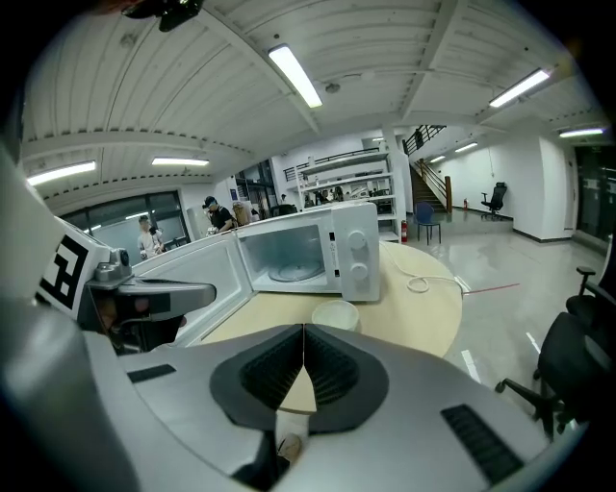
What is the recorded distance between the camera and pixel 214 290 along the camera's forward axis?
15.6 centimetres

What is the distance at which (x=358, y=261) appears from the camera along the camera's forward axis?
326 millimetres

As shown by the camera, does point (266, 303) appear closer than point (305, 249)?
Yes

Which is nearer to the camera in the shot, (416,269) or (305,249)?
(416,269)

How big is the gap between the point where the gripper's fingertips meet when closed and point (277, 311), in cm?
34.1

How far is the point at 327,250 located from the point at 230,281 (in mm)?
331

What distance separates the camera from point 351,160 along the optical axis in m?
2.517

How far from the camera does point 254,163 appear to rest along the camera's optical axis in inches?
139.49

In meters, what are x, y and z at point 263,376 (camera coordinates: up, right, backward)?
(-0.067, -0.023, -0.064)

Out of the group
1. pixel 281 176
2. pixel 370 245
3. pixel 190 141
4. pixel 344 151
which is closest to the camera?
pixel 370 245

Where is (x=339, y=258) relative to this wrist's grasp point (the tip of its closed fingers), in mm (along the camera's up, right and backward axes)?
(39, 88, -235)

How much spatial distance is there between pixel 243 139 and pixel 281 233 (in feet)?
10.975

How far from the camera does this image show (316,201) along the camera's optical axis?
3.371 m

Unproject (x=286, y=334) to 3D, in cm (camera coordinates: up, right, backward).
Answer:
(-5.5, -1.3, -9.0)

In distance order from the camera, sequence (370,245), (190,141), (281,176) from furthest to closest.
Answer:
(281,176) → (190,141) → (370,245)

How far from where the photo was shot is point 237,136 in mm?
2423

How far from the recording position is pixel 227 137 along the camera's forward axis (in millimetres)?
2343

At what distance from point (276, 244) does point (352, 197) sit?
8.810 ft

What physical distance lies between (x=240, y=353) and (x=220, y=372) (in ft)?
0.051

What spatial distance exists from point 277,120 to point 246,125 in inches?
23.51

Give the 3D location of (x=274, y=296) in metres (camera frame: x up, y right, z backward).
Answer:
(-0.153, -0.107, -0.499)

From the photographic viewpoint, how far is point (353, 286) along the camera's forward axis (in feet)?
1.158

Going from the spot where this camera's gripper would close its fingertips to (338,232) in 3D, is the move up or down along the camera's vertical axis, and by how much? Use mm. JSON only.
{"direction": "up", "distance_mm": 101}

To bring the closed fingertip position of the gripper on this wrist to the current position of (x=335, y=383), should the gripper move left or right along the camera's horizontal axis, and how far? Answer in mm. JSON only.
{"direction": "right", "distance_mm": 25}

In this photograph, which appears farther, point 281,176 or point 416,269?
point 281,176

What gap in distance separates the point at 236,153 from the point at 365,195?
124.76 inches

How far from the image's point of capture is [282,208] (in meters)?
1.451
